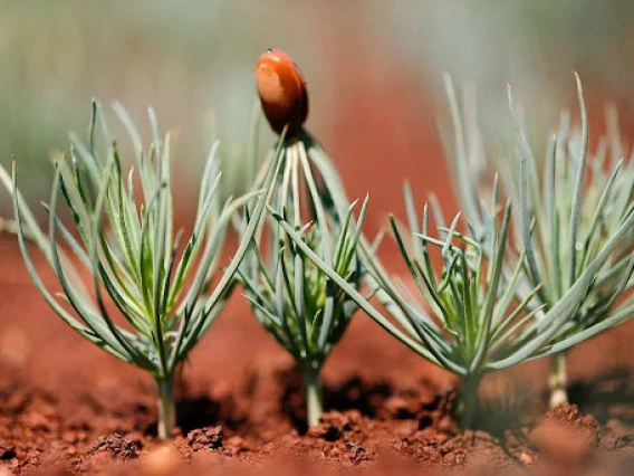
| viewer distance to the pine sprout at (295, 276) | 203 millimetres. |
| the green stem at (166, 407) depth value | 216 millimetres. |
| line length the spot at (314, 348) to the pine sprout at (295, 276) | 16 millimetres. |
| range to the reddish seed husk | 205 millimetres. |
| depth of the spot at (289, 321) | 213 millimetres. |
